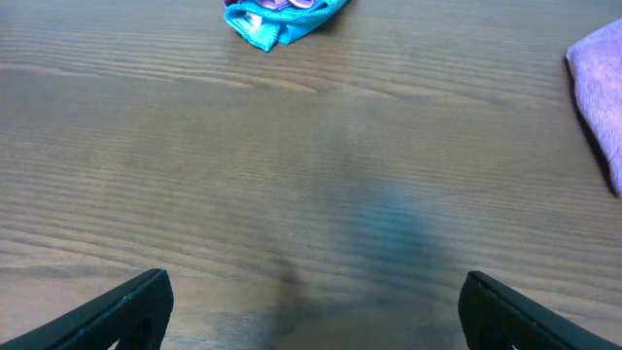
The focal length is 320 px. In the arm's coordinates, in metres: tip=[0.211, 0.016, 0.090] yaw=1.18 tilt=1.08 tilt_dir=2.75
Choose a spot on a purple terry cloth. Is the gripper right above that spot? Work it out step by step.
Purple terry cloth: pixel (604, 95)
Spot straight below the gripper: (310, 341)
Error right in the picture ≈ 0.247 m
Error up in the picture ≈ 0.183 m
Picture right, in the arm's axes = (cos(yaw), sin(yaw)) = (cos(1.18), sin(1.18)) = (0.381, 0.925)
Picture up, in the arm's axes = (-sin(yaw), cos(yaw)) = (-0.925, 0.381)
Move = error right × picture right + error up × picture up = 0.247 × (0.381, 0.925) + 0.183 × (-0.925, 0.381) = (-0.075, 0.298) m
New position = tip + move = (0.211, 0.016) + (-0.075, 0.298) = (0.136, 0.314) m
Length of the move = √((-0.075)² + 0.298²) = 0.307 m
Lined up (within 0.02 m)? 0.307 ≥ 0.02, so no
